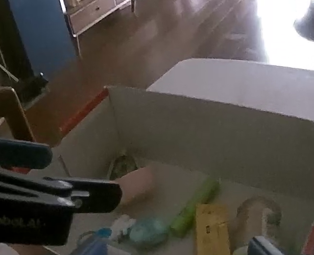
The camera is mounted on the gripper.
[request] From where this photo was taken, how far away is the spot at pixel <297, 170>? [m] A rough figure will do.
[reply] ~0.36 meters
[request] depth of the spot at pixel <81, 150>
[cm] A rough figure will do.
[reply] ~42 centimeters
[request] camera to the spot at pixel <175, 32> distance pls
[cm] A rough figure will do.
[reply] ~274 centimeters
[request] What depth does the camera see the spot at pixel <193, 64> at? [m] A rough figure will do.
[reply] ~0.67 meters
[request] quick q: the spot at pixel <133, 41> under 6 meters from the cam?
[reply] Yes
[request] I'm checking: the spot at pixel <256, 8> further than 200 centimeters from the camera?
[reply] Yes
